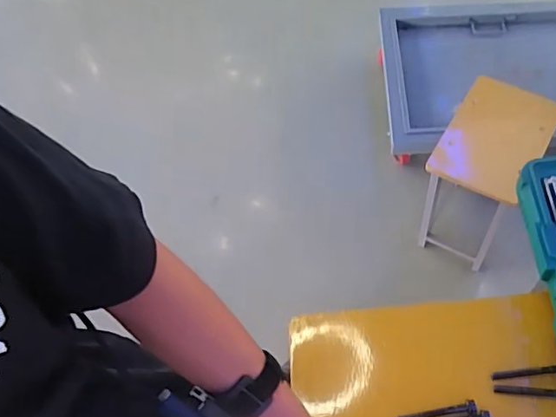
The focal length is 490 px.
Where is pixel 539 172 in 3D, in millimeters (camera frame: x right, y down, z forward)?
(342, -48, 608)

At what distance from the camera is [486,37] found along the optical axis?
1.682m

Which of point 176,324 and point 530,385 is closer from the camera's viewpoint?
point 176,324

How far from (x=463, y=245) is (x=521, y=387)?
87.6cm

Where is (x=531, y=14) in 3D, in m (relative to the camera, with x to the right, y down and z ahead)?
(0.870, -0.659, 1.657)

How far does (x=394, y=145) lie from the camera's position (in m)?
1.569

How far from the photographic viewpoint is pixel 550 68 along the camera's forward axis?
158.9 cm

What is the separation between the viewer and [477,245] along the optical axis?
134.0cm

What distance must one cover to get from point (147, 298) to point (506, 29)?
170.9 centimetres

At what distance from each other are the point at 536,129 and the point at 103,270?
1139 mm

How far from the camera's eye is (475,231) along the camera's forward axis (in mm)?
1349

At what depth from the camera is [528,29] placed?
1640mm

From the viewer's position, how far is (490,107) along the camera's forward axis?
48.14 inches

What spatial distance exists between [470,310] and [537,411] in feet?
0.466

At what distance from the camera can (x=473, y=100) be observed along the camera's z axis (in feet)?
4.058

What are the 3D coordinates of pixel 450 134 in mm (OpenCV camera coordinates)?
(425, -177, 1182)

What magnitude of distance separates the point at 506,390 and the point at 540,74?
140.5 cm

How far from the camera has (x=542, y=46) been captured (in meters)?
1.609

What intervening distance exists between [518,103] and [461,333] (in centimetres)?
83.6
